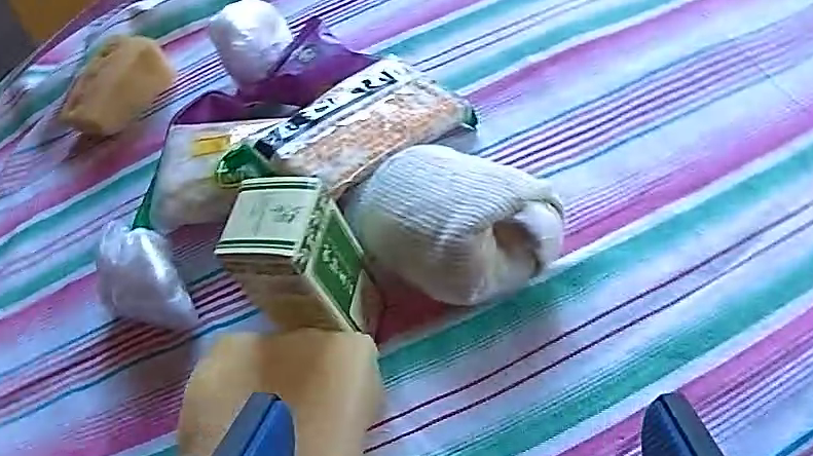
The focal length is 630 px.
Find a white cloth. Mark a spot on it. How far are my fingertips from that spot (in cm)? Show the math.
Where the fingertips would meet: at (471, 403), depth: about 12.9 cm
White cloth: at (466, 229), depth: about 21.0 cm
Forward = object depth - fingertip depth = 21.0 - 12.9 = 8.1 cm
Right of the fingertips: about -0.1 cm
Down from the fingertips: about -3.6 cm
Total distance = sqrt(forward^2 + right^2 + down^2) = sqrt(8.1^2 + (-0.1)^2 + (-3.6)^2) = 8.9 cm
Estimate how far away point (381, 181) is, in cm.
23.7
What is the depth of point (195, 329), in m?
0.260
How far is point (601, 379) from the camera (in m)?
0.211
